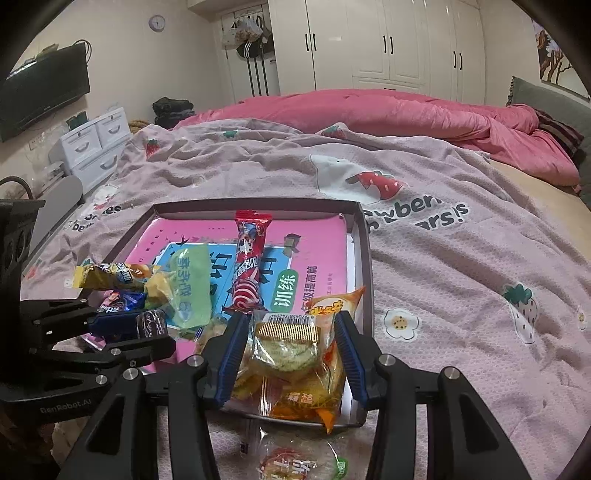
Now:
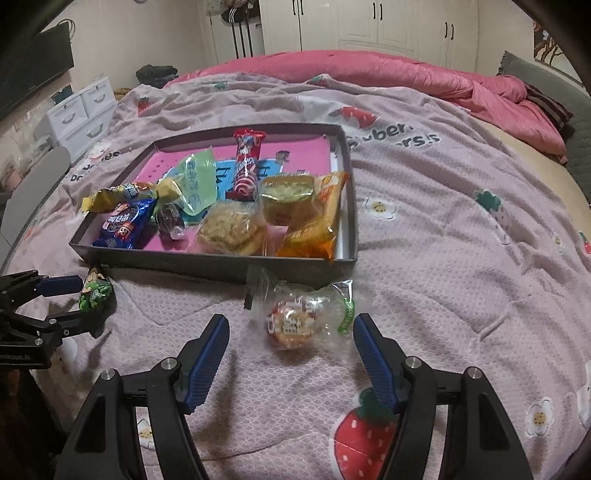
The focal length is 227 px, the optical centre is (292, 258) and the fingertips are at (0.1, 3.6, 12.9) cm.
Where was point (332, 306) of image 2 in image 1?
[320, 468]
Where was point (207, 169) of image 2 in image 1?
[201, 272]
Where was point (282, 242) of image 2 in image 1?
[278, 398]
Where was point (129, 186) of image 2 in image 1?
[122, 268]
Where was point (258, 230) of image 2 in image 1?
[254, 376]
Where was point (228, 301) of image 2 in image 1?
[227, 433]
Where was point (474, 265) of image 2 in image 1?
[495, 394]
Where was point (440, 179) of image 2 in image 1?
[470, 271]
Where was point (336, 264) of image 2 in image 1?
[338, 427]
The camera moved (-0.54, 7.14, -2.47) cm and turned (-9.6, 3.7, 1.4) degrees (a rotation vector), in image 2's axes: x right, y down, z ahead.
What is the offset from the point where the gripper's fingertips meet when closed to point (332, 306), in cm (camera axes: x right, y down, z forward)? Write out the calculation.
Same point in image 1: (320, 468)
Lens distortion: too large to triangulate
Estimated depth ~ 12.7 cm
Right of the camera = (x - centre x) * depth / focal length = (332 - 292) * 12.7 / 227 = 2.2 cm
Down from the camera = (y - centre y) * depth / focal length = (306 - 258) * 12.7 / 227 = 2.7 cm
Offset = (right, down, depth) - fingertips = (2.2, 2.7, 12.7) - (0.1, 3.6, 12.9) = (2.1, -0.9, -0.2) cm
Between the fingers? maybe
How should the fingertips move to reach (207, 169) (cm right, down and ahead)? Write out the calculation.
Same point in image 1: (201, 272)
Lens distortion: too large to triangulate
Estimated depth ~ 20.7 cm
Right of the camera ~ -8.7 cm
Down from the camera ~ -9.0 cm
Offset = (right, down, depth) - fingertips = (-8.7, -9.0, 20.7) - (0.1, 3.6, 12.9) = (-8.8, -12.6, 7.8) cm
Between the fingers? no
